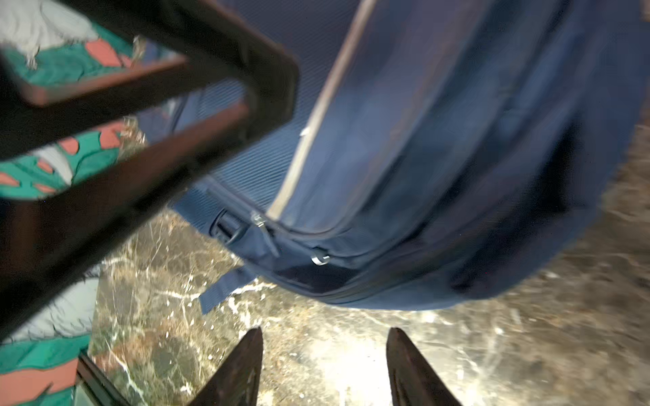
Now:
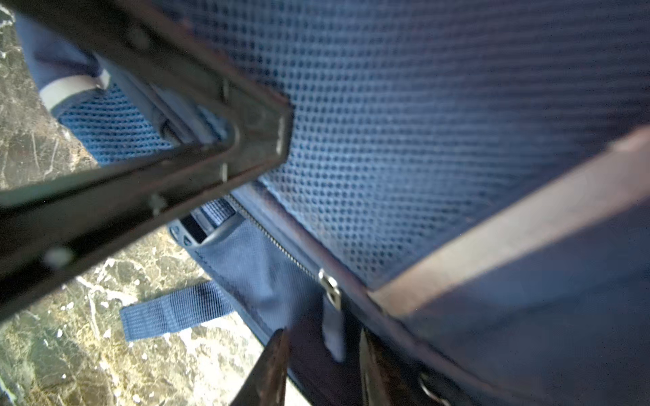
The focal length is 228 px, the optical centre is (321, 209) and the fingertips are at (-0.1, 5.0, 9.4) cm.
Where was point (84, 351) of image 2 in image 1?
[180, 340]
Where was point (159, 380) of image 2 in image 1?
[221, 338]
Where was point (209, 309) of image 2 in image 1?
[242, 278]
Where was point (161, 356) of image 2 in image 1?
[220, 323]
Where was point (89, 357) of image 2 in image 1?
[183, 342]
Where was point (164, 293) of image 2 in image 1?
[218, 279]
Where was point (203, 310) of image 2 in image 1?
[240, 279]
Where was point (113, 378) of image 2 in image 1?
[197, 349]
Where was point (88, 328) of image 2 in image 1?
[182, 323]
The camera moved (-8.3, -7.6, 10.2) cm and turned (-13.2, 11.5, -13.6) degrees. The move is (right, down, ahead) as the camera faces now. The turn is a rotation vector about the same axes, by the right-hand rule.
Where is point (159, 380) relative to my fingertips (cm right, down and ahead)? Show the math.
Match in image 1: (221, 338)
Lens distortion: small
Corrected for the turn = (221, 338) rotated by (13.2, -11.5, 13.6) degrees = (149, 255)
Disparity in y = 255 - 380 = -125 px
Pixels from centre = 255 - 209 = 46 px
Depth = (focal length · move down - pixels from centre · move ahead) / disparity = (228 · (-7.6) - 46 · 10.2) / (-125) = (-1732.8 - 469.2) / (-125) = -2202 / (-125) = 17.6 cm
Right of the camera ≈ -12.6 cm
Down from the camera ≈ 12.4 cm
Offset = (right, down, depth) - fingertips = (-12.6, 12.4, 17.6) - (-0.1, 5.0, 9.4) = (-12.5, 7.4, 8.2) cm
Would the fingertips close on that exact spot? no
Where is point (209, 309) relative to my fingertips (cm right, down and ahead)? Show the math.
Match in image 1: (242, 278)
Lens distortion: small
Corrected for the turn = (242, 278) rotated by (13.2, -11.5, 13.6) degrees = (181, 201)
Disparity in y = 201 - 309 = -108 px
Pixels from centre = 201 - 209 = -8 px
Depth = (focal length · move down - pixels from centre · move ahead) / disparity = (228 · (-7.6) - (-8) · 10.2) / (-108) = (-1732.8 - (-81.6)) / (-108) = -1651.2 / (-108) = 15.3 cm
Right of the camera ≈ -7.6 cm
Down from the camera ≈ 6.3 cm
Offset = (right, down, depth) - fingertips = (-7.6, 6.3, 15.3) - (-0.1, 5.0, 9.4) = (-7.5, 1.3, 5.9) cm
Would the fingertips close on that exact spot? no
